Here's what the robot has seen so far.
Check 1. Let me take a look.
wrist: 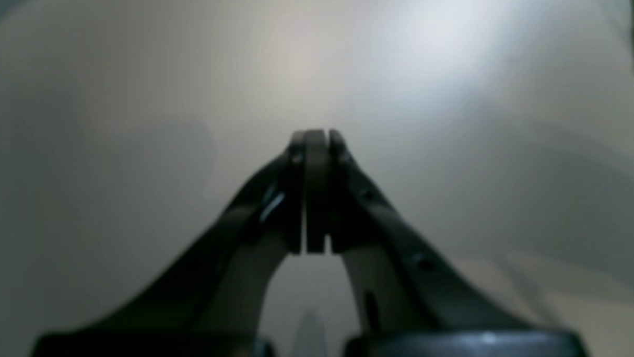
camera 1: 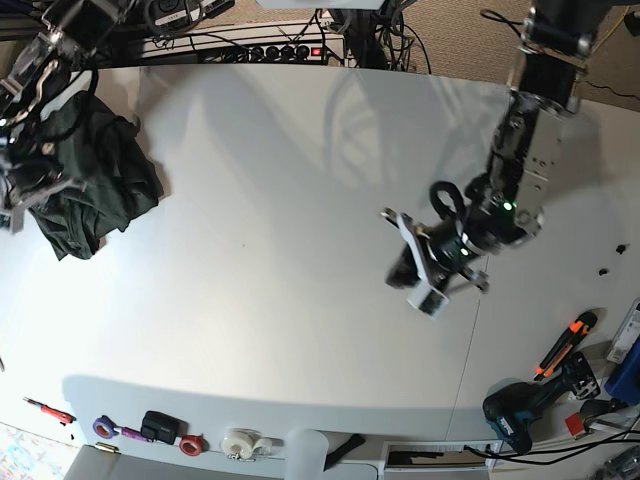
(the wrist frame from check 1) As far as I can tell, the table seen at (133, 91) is 23.6 cm from the camera.
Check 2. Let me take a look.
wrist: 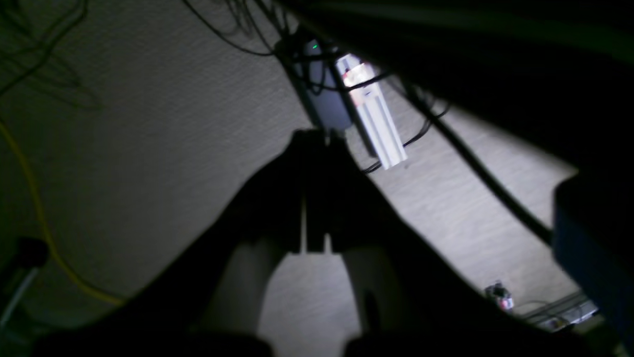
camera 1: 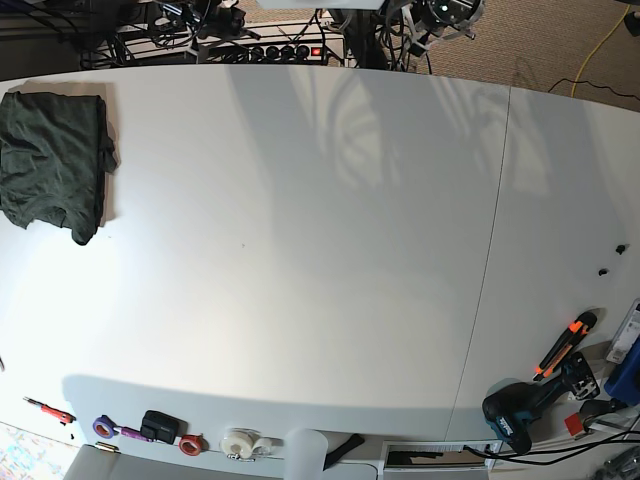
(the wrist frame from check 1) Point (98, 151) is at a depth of 22.1 cm.
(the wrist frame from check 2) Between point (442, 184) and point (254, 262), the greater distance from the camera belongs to point (442, 184).
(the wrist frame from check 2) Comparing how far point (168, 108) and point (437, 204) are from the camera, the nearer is point (168, 108).
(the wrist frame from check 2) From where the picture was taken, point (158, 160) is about 65.4 cm away.
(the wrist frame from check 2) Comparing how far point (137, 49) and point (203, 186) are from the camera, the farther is point (203, 186).
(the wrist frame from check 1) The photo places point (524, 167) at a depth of 22.5 cm.
